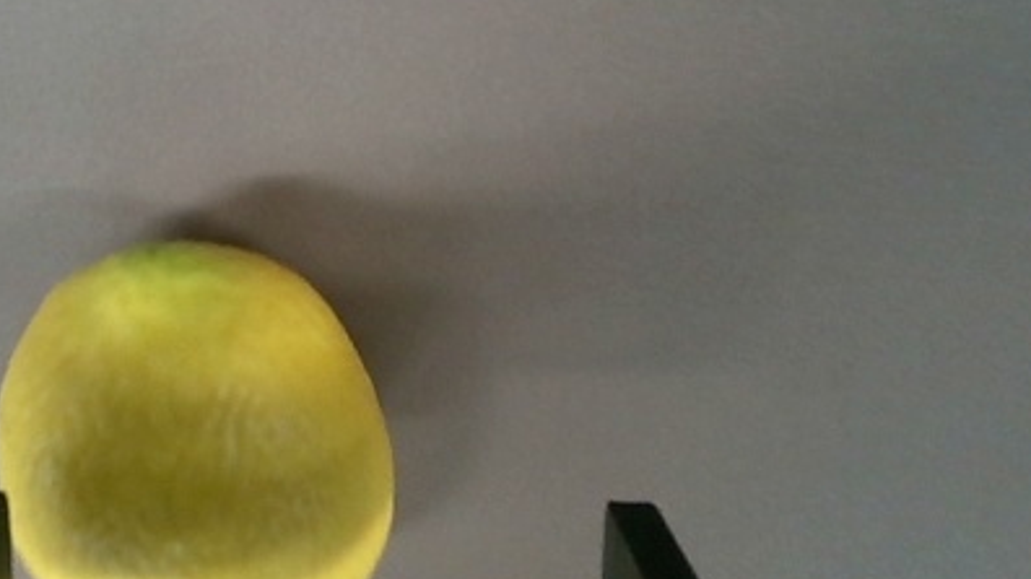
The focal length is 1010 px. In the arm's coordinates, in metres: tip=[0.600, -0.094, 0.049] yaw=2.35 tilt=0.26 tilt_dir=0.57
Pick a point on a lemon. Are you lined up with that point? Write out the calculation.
Lemon: pixel (193, 455)
Spot straight below the gripper: (308, 550)
Error right in the picture ≈ -0.017 m
Error up in the picture ≈ 0.020 m
Picture right, in the arm's axes = (cos(yaw), sin(yaw)) = (cos(2.35), sin(2.35)) = (-0.703, 0.711)
Picture up, in the arm's axes = (-sin(yaw), cos(yaw)) = (-0.711, -0.703)
Move = error right × picture right + error up × picture up = -0.017 × (-0.703, 0.711) + 0.020 × (-0.711, -0.703) = (-0.002, -0.026) m
New position = tip + move = (0.600, -0.094) + (-0.002, -0.026) = (0.598, -0.120) m
Distance to move = √((-0.002)² + (-0.026)²) = 0.026 m
Lined up (within 0.02 m)? 0.026 ≥ 0.02, so no
